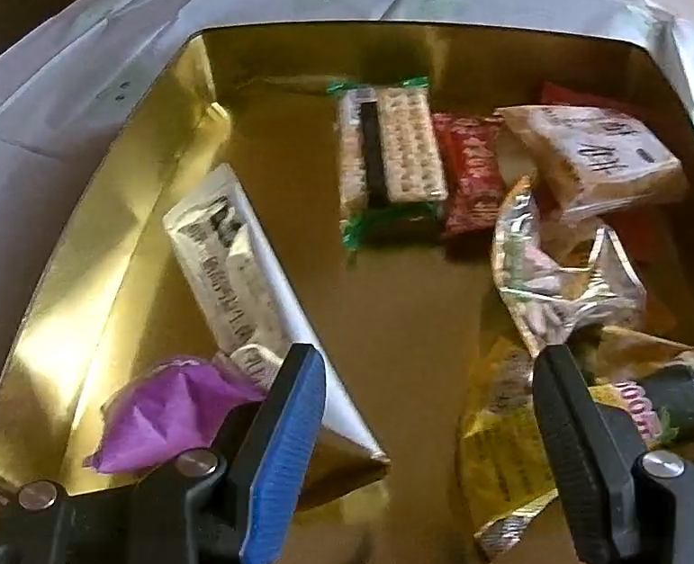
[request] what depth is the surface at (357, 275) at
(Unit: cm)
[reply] Maybe 24.4 cm.
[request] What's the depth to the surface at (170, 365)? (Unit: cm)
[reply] That's 17.9 cm.
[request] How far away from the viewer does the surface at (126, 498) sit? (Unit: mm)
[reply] 77 mm, roughly.
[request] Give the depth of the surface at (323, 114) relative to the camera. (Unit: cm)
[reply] That's 31.4 cm.
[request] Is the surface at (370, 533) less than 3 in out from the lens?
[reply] No.
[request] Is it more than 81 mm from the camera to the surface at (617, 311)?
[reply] Yes.
